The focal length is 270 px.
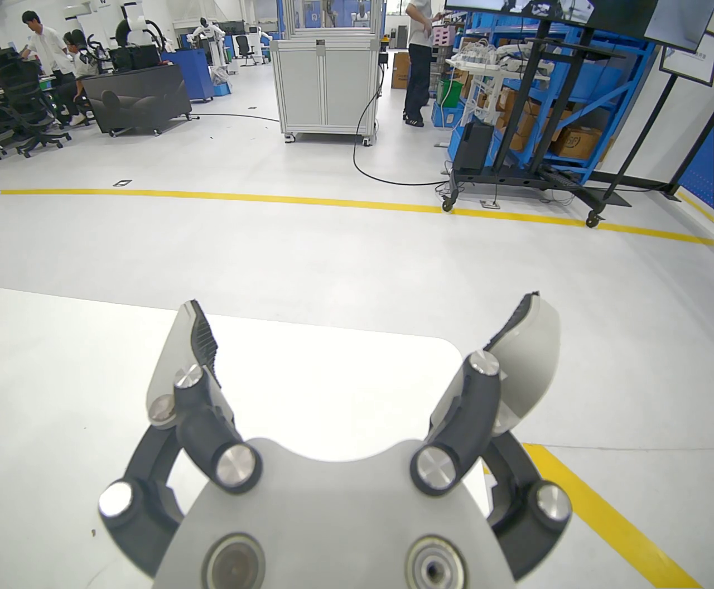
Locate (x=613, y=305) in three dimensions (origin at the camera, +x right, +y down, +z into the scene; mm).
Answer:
(1265, 115, 1199)

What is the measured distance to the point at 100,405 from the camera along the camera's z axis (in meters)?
0.29

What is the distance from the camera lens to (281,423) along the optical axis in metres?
0.29

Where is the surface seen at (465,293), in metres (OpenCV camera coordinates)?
(0.534, 0.053, 1.244)

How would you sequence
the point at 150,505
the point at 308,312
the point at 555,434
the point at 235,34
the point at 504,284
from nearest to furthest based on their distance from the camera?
the point at 150,505 < the point at 555,434 < the point at 308,312 < the point at 504,284 < the point at 235,34

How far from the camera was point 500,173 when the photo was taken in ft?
6.05

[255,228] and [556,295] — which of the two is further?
[255,228]

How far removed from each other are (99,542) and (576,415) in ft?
3.96

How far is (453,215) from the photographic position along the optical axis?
5.756 ft

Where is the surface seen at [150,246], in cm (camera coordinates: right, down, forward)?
(-113.7, -20.0, 146.2)

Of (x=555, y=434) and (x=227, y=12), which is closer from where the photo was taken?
(x=555, y=434)

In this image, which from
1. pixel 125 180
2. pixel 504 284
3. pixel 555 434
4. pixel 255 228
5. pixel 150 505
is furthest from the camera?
pixel 125 180

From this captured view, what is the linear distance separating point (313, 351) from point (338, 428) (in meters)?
0.10

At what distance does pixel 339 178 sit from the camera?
2.13m

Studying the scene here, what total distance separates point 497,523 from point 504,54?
2499 mm

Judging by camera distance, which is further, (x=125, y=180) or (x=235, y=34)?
(x=235, y=34)

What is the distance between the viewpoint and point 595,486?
70.2 cm

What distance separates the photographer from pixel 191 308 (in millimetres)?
102

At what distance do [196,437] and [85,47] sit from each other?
10.369ft

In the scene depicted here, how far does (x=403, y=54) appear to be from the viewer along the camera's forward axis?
4025 mm

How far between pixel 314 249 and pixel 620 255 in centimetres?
180.8

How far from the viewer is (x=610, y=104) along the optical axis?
5.959 ft

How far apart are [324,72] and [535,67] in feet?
5.40
